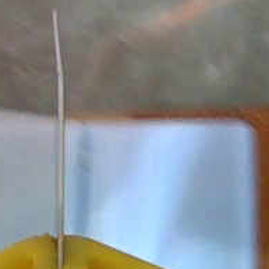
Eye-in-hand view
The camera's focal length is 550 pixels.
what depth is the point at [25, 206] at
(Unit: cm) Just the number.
22.3
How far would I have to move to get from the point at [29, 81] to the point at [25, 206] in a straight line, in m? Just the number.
0.053
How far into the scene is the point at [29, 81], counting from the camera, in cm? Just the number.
23.4
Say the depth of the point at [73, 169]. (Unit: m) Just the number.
0.207
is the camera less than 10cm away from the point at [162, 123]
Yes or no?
no
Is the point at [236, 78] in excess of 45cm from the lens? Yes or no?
no
